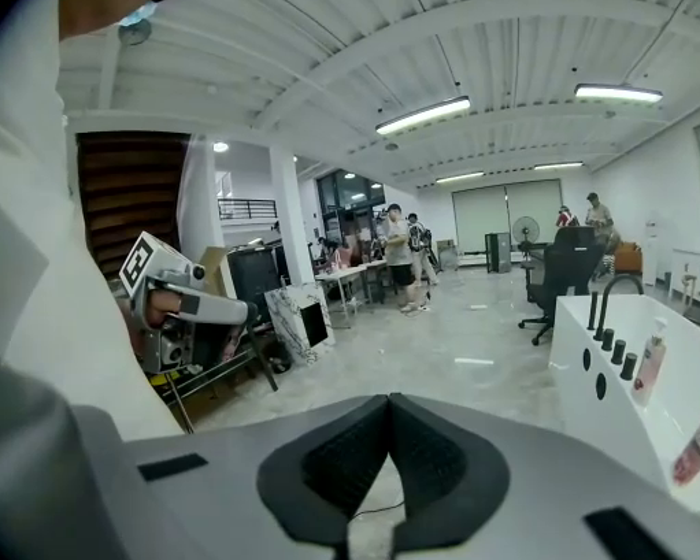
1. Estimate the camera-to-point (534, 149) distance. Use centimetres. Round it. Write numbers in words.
Three hundred one centimetres.
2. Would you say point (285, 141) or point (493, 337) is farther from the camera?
Point (285, 141).
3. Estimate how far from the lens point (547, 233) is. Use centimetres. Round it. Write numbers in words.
Four hundred twelve centimetres.
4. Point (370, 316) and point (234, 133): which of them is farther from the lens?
Point (370, 316).
